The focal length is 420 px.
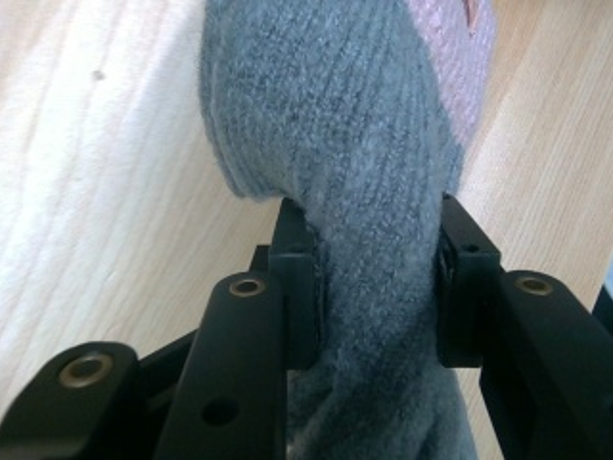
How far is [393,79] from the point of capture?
8.3cm

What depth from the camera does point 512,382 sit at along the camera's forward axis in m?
0.064

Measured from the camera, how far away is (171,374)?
0.072 meters

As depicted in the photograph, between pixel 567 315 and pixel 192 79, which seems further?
pixel 192 79

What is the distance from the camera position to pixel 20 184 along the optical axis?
0.530 feet

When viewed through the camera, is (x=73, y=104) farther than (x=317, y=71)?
Yes

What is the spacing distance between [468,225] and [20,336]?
0.527ft

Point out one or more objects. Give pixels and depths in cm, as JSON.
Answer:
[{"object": "counter", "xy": [73, 192], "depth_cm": 16.3}, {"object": "sock", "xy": [353, 144], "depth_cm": 8.2}]

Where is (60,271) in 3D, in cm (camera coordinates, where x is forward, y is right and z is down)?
(16.1, -9.1, 1.5)

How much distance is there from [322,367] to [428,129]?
0.054 meters

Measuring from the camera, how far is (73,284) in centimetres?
16.1

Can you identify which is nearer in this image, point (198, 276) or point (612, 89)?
point (198, 276)

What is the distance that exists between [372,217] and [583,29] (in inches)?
7.30

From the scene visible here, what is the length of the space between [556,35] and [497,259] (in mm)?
167

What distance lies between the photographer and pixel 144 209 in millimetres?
165

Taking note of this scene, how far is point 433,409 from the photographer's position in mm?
88

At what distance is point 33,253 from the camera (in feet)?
0.526

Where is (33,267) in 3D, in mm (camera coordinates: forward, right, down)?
(160, -100, 14)
